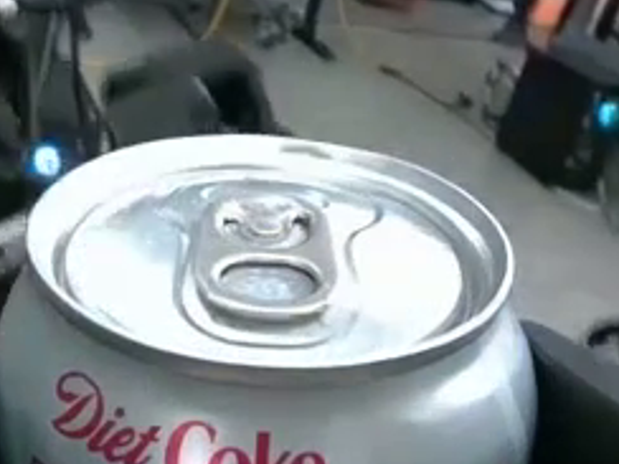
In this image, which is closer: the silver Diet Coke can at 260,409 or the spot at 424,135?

the silver Diet Coke can at 260,409

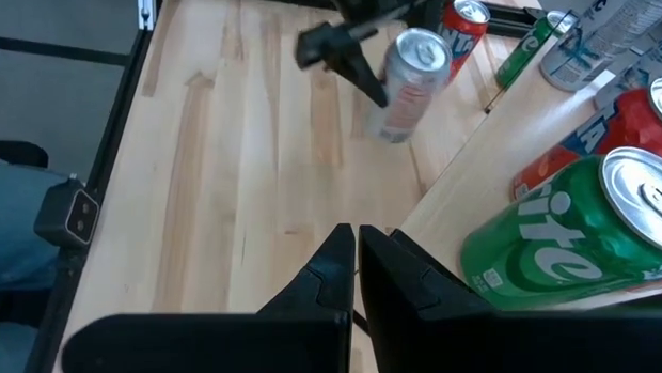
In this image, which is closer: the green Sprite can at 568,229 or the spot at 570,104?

the green Sprite can at 568,229

